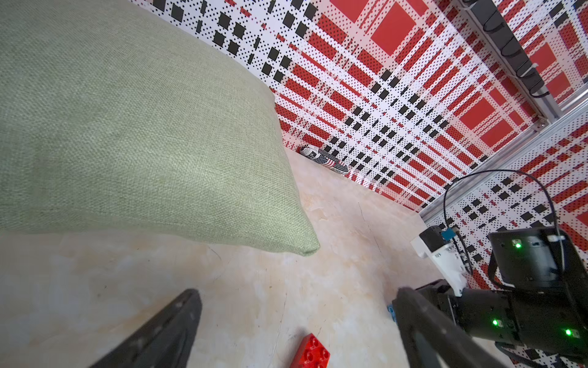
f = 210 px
**Compute the lateral displacement of the green pillow at <141, 136> from the center of the fingertips. Measure in centimetres.**
left 12.4 cm

**The green pillow at <141, 136>: does the gripper go up or down in its camera picture to point straight at it?**
up

**Along the direction of approach, how far does the green pillow at <141, 136> lie ahead of the tips? Measure in centimetres.**
10.1 cm

